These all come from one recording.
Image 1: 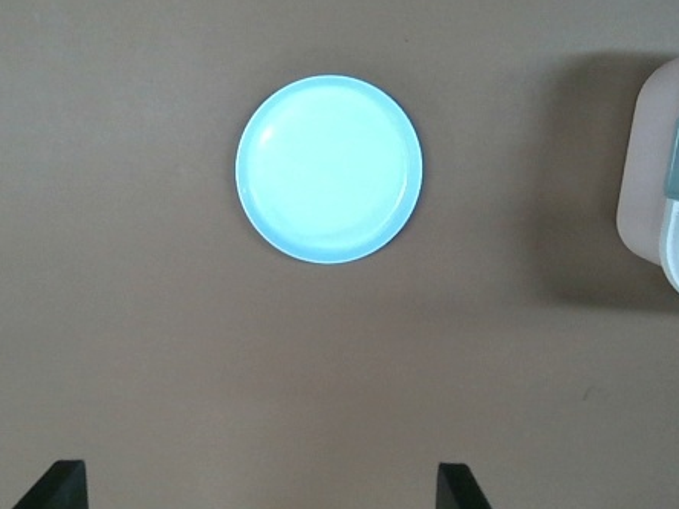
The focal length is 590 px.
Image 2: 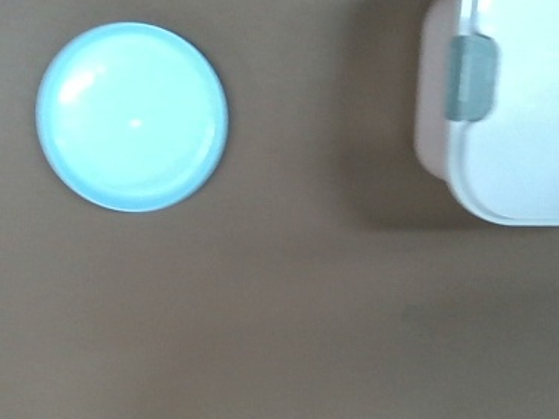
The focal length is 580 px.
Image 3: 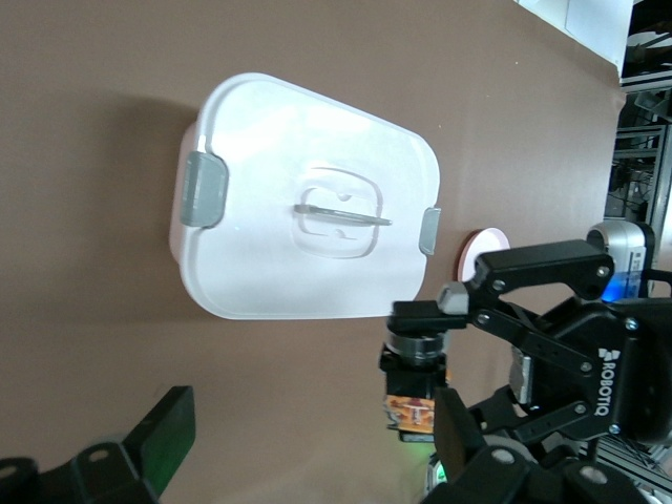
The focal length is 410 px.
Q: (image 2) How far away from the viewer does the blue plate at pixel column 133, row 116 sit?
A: 57 cm
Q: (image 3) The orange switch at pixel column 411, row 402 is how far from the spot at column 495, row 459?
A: 14 cm
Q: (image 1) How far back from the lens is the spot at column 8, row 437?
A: 66 cm
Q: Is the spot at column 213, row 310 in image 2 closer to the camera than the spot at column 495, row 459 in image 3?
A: no
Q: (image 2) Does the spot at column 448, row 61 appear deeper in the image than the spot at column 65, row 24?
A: no
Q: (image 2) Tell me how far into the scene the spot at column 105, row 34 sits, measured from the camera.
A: 55 cm
